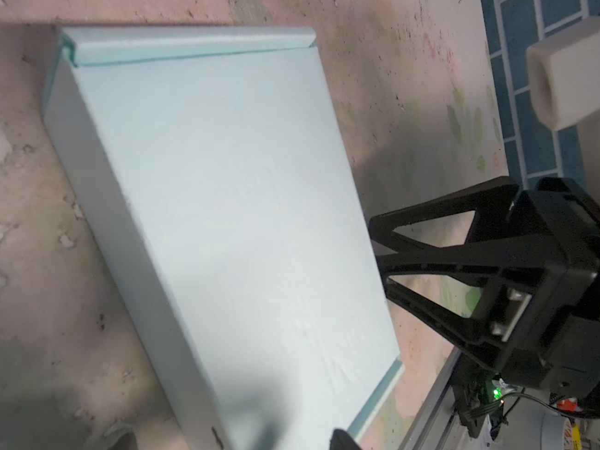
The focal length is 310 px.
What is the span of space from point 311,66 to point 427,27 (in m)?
0.289

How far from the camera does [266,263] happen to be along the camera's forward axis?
4.22 inches

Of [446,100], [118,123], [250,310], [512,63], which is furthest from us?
[512,63]

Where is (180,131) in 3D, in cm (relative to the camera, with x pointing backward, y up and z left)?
(-9.0, 2.6, 3.6)

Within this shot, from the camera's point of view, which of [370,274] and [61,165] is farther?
[370,274]

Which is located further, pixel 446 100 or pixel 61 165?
pixel 446 100

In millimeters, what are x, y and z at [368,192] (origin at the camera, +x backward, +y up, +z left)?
(-251, 20, -47)

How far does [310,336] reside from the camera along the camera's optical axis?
118mm

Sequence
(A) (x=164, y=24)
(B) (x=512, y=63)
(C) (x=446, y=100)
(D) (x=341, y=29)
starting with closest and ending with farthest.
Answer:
(A) (x=164, y=24) → (D) (x=341, y=29) → (C) (x=446, y=100) → (B) (x=512, y=63)

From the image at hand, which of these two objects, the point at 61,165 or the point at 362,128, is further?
the point at 362,128

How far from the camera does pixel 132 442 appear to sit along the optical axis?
7.5 cm

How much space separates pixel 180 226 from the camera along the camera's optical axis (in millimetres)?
84

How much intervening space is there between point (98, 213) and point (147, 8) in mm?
91

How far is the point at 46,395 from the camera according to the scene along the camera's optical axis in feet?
0.261

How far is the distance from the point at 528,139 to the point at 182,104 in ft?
2.175

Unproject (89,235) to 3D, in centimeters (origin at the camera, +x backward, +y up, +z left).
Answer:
(-9.8, -0.3, 7.4)

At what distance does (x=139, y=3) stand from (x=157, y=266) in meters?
0.112

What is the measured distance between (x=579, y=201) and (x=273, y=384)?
18.8cm

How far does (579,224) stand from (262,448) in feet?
0.569

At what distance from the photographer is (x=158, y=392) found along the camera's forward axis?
0.351 ft

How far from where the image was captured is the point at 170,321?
0.082 meters

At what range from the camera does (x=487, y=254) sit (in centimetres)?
16.8

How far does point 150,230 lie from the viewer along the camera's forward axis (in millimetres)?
77
